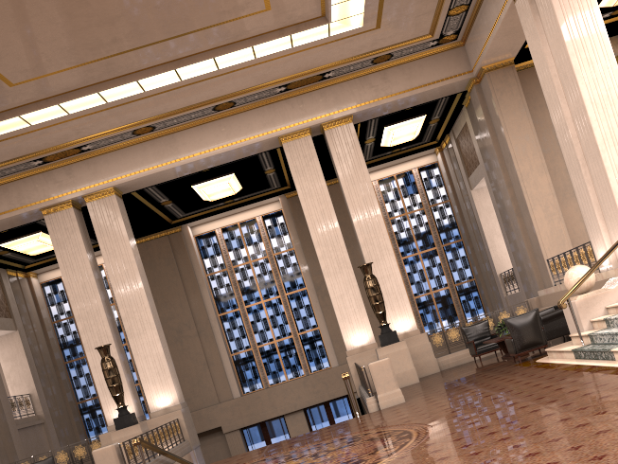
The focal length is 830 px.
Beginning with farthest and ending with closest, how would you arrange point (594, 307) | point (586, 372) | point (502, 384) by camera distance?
point (594, 307), point (502, 384), point (586, 372)

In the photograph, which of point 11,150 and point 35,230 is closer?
point 11,150

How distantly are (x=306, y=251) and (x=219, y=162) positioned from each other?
21.6ft

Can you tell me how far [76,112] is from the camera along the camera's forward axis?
1746cm

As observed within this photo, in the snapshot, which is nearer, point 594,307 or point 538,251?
point 594,307

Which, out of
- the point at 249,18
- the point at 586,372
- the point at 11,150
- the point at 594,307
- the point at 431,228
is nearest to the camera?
the point at 586,372

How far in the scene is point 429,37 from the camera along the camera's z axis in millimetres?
19159

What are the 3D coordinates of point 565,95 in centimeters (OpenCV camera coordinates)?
(440, -234, 1440)

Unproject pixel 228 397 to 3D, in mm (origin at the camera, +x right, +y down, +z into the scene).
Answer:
(-2516, 5148, 25825)

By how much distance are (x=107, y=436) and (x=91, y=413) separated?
8.05 m

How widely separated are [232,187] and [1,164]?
6375mm

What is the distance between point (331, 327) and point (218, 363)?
3720 millimetres

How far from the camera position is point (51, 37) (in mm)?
14316

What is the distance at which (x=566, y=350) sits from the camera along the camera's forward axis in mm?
12343

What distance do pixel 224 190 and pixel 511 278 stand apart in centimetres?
832

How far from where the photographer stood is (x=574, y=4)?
13.5 metres

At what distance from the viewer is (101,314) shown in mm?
19549

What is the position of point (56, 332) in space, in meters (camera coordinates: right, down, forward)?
(-8.03, 3.23, 26.91)

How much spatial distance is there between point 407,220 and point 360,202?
24.9 feet

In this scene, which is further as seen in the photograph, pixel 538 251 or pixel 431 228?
pixel 431 228

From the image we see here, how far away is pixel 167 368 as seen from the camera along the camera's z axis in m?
19.3

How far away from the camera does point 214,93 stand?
61.5ft

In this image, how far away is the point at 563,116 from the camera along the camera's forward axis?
567 inches
